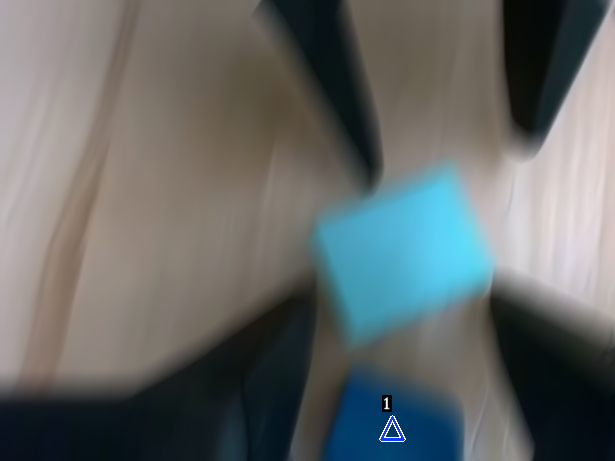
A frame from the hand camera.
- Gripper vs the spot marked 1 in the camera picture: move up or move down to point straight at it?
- down
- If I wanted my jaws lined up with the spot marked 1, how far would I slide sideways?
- 0.003 m to the left
